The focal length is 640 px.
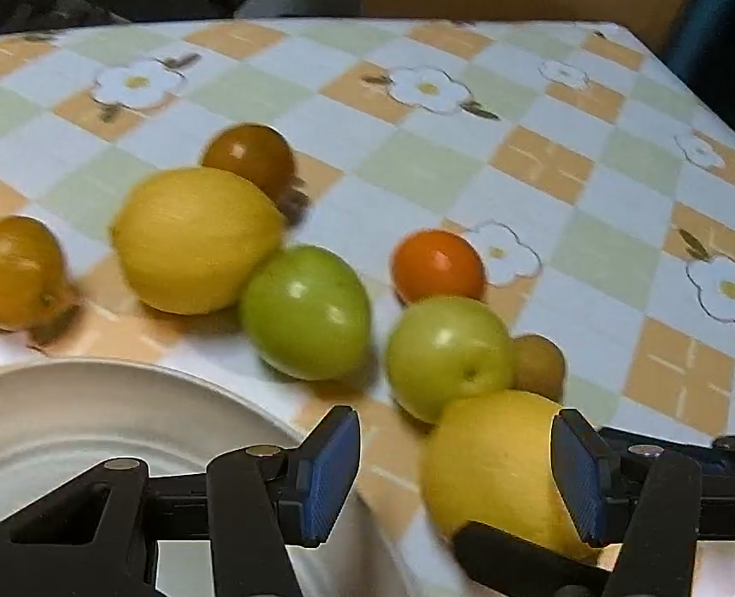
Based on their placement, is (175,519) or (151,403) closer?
(175,519)

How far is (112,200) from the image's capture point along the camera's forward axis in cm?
28.6

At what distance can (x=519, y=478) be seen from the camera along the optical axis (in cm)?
17.2

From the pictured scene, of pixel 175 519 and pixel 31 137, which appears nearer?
pixel 175 519

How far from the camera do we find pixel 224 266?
226mm

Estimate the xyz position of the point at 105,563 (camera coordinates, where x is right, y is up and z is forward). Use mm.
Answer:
(-33, -32, 70)

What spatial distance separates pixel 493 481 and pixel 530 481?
11 millimetres

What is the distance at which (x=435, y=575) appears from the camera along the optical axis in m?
0.201

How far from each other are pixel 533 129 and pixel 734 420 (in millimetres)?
216

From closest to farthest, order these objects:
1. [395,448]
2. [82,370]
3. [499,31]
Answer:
[82,370] < [395,448] < [499,31]

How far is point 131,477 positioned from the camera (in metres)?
0.097

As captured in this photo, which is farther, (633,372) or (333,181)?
(333,181)

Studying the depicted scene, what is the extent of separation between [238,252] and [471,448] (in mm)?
106

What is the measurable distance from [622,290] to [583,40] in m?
0.304

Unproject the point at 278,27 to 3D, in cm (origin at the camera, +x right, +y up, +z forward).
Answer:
(-6.6, 18.8, 42.1)

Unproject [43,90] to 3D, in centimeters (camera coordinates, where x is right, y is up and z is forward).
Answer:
(-19.5, 11.8, 33.2)

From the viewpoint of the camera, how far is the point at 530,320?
11.07 inches

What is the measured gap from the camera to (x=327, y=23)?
1.427ft

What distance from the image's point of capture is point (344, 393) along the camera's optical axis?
0.243 metres

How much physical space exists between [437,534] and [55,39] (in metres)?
0.379

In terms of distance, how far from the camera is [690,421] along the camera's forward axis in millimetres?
258

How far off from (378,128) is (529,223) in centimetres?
10.1

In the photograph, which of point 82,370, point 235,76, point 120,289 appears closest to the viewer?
point 82,370
